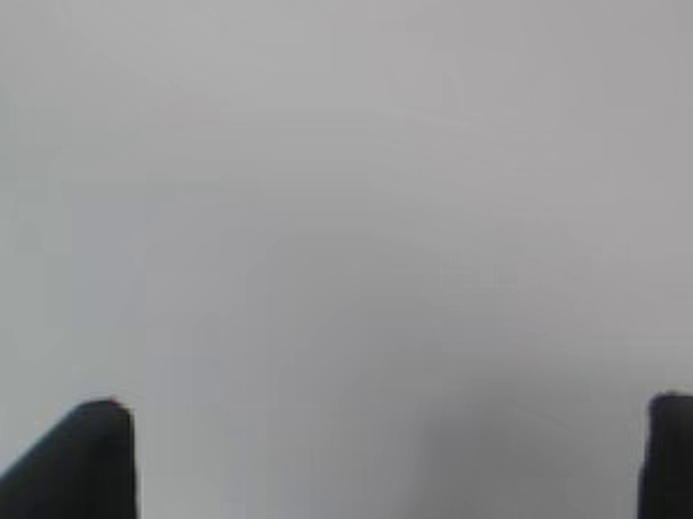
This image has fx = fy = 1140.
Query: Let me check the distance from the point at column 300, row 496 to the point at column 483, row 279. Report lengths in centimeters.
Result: The distance is about 8.7 cm.
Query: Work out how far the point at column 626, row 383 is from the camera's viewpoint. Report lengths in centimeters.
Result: Roughly 34.9 cm from the viewpoint.
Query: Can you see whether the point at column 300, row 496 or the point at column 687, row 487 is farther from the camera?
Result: Probably the point at column 300, row 496.
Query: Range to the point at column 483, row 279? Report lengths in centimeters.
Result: 34.6 cm.
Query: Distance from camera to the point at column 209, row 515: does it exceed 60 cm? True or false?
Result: False
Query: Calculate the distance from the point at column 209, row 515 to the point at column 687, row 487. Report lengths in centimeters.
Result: Best guess: 26.6 cm.
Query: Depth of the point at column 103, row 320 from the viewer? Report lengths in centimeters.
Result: It's roughly 34.9 cm from the lens.
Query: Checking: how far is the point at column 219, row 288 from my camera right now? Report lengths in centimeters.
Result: Roughly 34.8 cm from the viewpoint.
